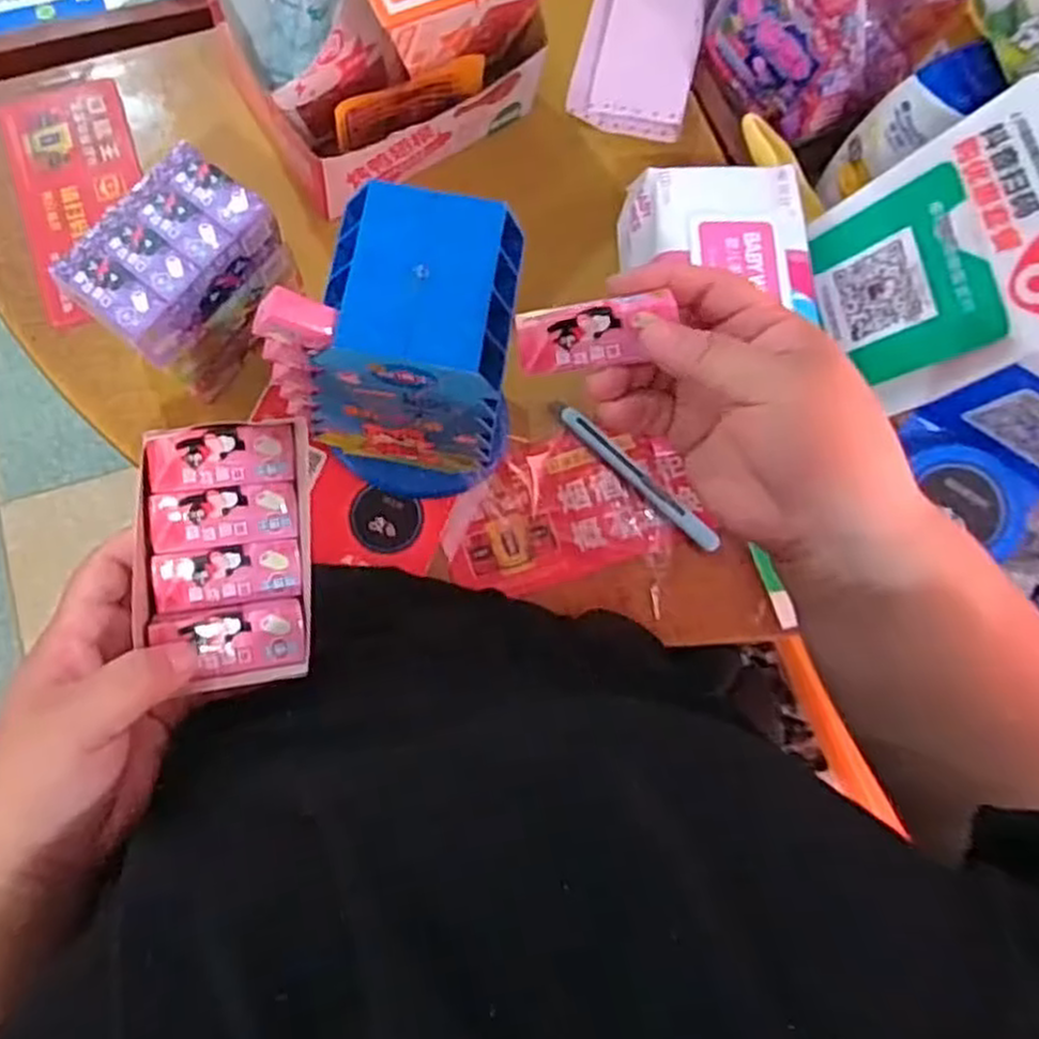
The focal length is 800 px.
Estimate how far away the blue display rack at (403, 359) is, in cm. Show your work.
Edges: (429, 190), (402, 497)
True size ≈ 18.1 cm
Size in the image = sqrt((429 - 402)^2 + (497 - 190)^2) = 308 px
Depth = focal length * true size / size in the image = 800 * 18.1 / 308 = 47.0 cm
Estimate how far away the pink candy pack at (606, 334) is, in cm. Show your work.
Edges: (515, 339), (677, 317)
True size ≈ 7.1 cm
Size in the image = sqrt((677 - 515)^2 + (339 - 317)^2) = 163 px
Depth = focal length * true size / size in the image = 800 * 7.1 / 163 = 34.8 cm
